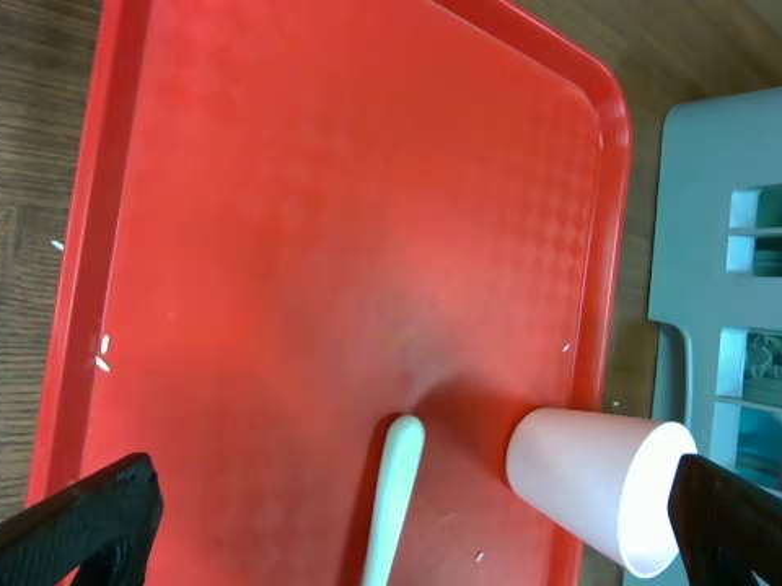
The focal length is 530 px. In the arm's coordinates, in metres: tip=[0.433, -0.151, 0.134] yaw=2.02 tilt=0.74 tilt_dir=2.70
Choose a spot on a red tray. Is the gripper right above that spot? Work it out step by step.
Red tray: pixel (347, 205)
Going straight down, the gripper lands at: (209, 370)
Gap right in the picture: about 0.061 m
Gap up in the picture: about 0.072 m
Picture right, in the arm's axes = (cos(yaw), sin(yaw)) = (cos(2.02), sin(2.02)) = (-0.434, 0.901)
Picture up, in the arm's axes = (-sin(yaw), cos(yaw)) = (-0.901, -0.434)
Move = gap right * picture right + gap up * picture up = 0.061 * (-0.434, 0.901) + 0.072 * (-0.901, -0.434) = (-0.091, 0.024) m
Target = tip + move = (0.433, -0.151) + (-0.091, 0.024) = (0.342, -0.127) m
Distance to move = sqrt((-0.091)^2 + 0.024^2) = 0.094 m
Lined up (within 0.02 m)? 0.094 >= 0.02, so no
